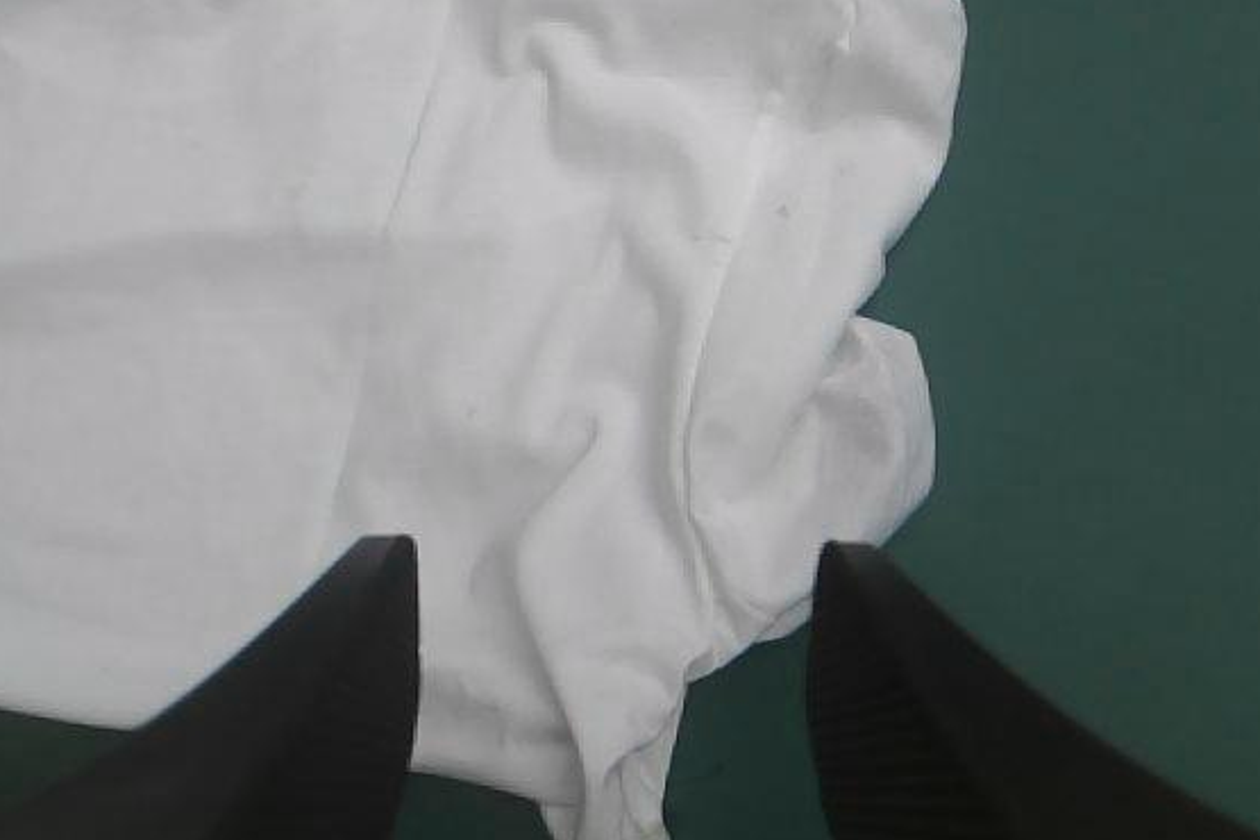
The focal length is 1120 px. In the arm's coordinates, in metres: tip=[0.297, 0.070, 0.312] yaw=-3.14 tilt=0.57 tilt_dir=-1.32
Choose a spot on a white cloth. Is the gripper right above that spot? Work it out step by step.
White cloth: pixel (446, 189)
Going straight down, the gripper lands at: (714, 564)
Gap right in the picture ≈ -0.091 m
Gap up in the picture ≈ 0.121 m
Picture right, in the arm's axes = (cos(yaw), sin(yaw)) = (cos(-3.14), sin(-3.14)) = (-1.000, -0.002)
Picture up, in the arm's axes = (-sin(yaw), cos(yaw)) = (0.002, -1.000)
Move = gap right · picture right + gap up · picture up = -0.091 · (-1.000, -0.002) + 0.121 · (0.002, -1.000) = (0.091, -0.121) m
Target = tip + move = (0.297, 0.070) + (0.091, -0.121) = (0.388, -0.051) m
Length of the move = √(0.091² + (-0.121)²) = 0.151 m
Lined up (within 0.02 m)? 0.151 ≥ 0.02, so no
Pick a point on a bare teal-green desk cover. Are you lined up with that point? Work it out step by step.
Bare teal-green desk cover: pixel (1111, 280)
Going straight down, the gripper lands at: (714, 564)
Gap right in the picture ≈ 0.121 m
Gap up in the picture ≈ 0.089 m
Picture right, in the arm's axes = (cos(yaw), sin(yaw)) = (cos(-3.14), sin(-3.14)) = (-1.000, -0.002)
Picture up, in the arm's axes = (-sin(yaw), cos(yaw)) = (0.002, -1.000)
Move = gap right · picture right + gap up · picture up = 0.121 · (-1.000, -0.002) + 0.089 · (0.002, -1.000) = (-0.121, -0.089) m
Target = tip + move = (0.297, 0.070) + (-0.121, -0.089) = (0.176, -0.019) m
Length of the move = √((-0.121)² + (-0.089)²) = 0.150 m
Lined up (within 0.02 m)? 0.150 ≥ 0.02, so no
